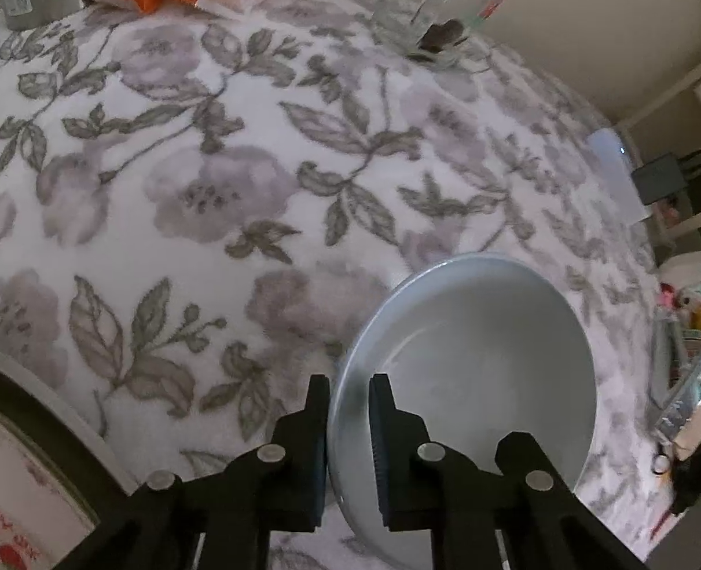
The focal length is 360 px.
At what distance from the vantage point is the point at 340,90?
8.42 inches

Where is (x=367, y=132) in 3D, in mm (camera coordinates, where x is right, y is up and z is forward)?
(11, 96, 210)

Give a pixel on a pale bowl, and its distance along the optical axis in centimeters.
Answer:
(484, 358), 14.2 centimeters

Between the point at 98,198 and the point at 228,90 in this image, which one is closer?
the point at 98,198

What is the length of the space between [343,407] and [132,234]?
0.129 m

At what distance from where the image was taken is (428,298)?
0.124 meters

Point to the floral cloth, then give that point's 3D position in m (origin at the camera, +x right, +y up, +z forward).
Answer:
(206, 174), at (-0.075, 0.058, 0.169)

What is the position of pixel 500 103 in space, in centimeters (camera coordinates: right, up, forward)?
(13.9, 16.8, 27.7)

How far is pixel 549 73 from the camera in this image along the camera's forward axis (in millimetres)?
382

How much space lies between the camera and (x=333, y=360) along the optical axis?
0.167 meters

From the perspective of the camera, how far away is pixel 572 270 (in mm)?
247

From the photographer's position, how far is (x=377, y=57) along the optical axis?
238 millimetres

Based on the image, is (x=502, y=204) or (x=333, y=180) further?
(x=502, y=204)

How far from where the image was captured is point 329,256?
0.589 feet

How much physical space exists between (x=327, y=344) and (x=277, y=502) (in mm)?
105

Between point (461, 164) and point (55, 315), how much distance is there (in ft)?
0.856

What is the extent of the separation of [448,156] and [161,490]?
24.1 cm

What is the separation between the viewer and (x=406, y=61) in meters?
0.247

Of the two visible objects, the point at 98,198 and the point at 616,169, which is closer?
the point at 98,198
